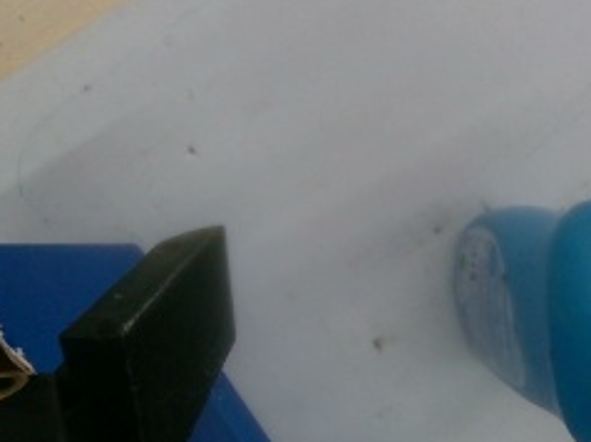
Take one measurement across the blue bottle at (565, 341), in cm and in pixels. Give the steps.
True size ≈ 6.6 cm
Opposite edges: (564, 215), (566, 426)
Size in the image = √((566 - 564)² + (426 - 215)²) = 211 px
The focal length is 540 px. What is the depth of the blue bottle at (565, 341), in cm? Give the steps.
Depth = focal length × true size / size in the image = 540 × 6.6 / 211 = 16.9 cm
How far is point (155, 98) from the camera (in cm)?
31.0
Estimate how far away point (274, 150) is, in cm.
31.4
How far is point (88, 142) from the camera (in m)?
0.309
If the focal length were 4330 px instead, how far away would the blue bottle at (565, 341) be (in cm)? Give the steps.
Depth = focal length × true size / size in the image = 4330 × 6.6 / 211 = 135.4 cm
